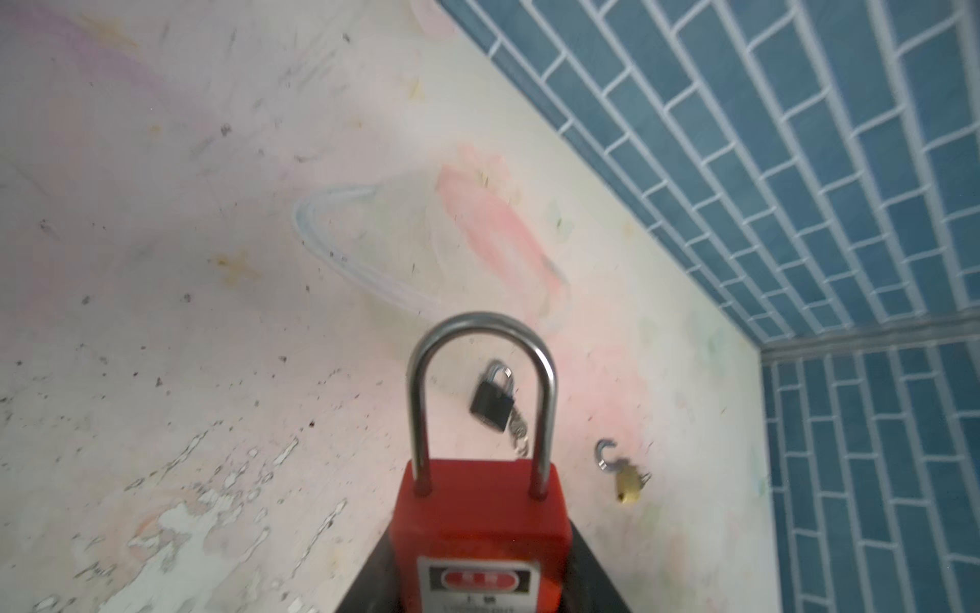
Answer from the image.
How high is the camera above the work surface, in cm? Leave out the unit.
23.7

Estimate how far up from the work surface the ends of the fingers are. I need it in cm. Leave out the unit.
15.1

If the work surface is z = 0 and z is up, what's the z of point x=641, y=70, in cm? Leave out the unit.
9.4

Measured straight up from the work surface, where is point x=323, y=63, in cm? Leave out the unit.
0.0

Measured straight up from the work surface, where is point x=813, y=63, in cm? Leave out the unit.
20.8

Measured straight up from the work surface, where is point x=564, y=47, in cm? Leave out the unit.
4.9

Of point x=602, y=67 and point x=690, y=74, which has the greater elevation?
point x=690, y=74

